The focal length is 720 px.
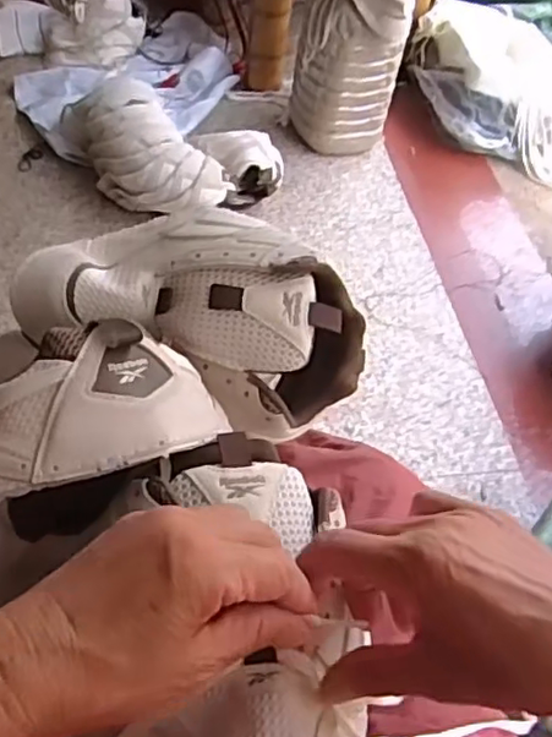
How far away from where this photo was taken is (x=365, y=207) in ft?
4.652

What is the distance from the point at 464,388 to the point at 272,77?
91.3 cm

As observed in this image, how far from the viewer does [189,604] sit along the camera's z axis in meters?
0.251

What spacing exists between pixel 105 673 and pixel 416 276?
3.686 ft

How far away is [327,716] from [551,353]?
98.8cm

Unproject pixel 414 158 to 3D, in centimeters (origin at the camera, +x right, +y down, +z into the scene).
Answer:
(29.6, -44.9, 155.0)

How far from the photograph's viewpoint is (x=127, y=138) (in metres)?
1.218

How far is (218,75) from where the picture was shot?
1568 millimetres

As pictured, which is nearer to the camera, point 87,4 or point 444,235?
point 444,235

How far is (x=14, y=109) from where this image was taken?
4.840ft

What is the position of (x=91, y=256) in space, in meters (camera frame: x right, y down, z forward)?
(-0.112, -0.068, 0.435)

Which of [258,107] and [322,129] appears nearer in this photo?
[322,129]

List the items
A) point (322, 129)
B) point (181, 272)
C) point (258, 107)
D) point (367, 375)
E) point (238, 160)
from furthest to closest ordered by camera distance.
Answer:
1. point (258, 107)
2. point (322, 129)
3. point (238, 160)
4. point (367, 375)
5. point (181, 272)

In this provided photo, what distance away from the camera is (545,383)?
1.162 meters

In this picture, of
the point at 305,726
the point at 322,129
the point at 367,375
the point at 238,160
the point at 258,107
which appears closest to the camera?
the point at 305,726

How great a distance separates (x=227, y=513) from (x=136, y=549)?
2.09 inches

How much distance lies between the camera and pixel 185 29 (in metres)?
1.726

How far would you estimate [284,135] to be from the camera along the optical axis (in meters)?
1.547

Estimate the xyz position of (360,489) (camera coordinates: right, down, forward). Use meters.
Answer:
(0.064, 0.092, 0.545)

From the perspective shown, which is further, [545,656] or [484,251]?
[484,251]

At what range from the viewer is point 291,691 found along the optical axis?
315 mm

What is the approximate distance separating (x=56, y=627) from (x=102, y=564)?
2.5cm

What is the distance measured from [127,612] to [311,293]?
0.793 ft
